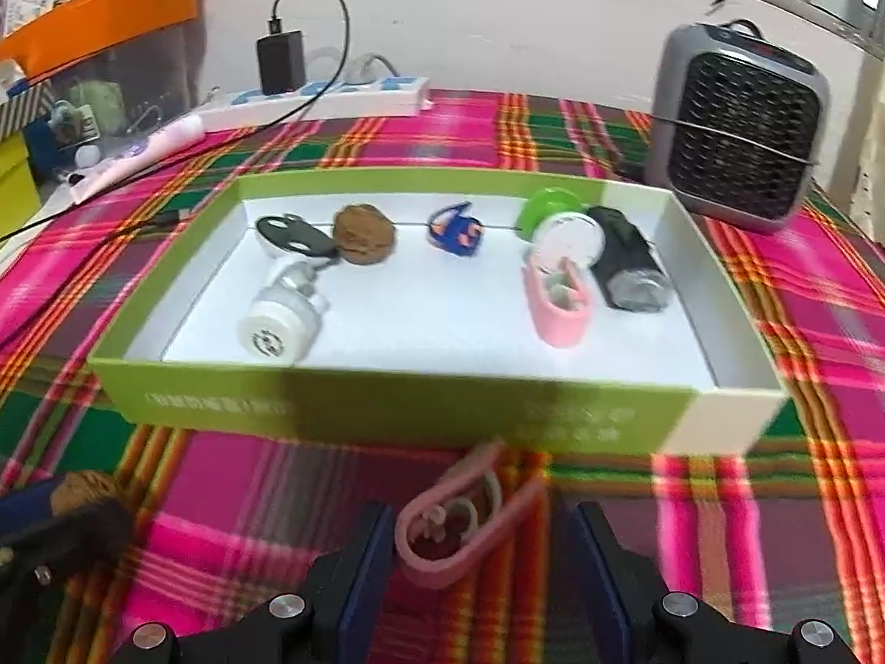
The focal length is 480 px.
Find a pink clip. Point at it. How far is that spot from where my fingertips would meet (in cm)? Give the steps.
Where the fingertips would meet: at (482, 524), depth ≈ 12.9 cm
Pink clip: at (426, 518), depth ≈ 13.7 cm
Forward = object depth - fingertip depth = 13.7 - 12.9 = 0.8 cm
Right of the fingertips ≈ -1.6 cm
Down from the fingertips ≈ 0.0 cm
Distance = √(forward² + right² + down²) = √(0.8² + (-1.6)² + 0.0²) = 1.8 cm
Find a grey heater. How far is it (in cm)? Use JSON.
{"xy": [737, 105], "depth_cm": 21.9}
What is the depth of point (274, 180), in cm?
22.4
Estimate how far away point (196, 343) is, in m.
0.18
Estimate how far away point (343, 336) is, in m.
0.19
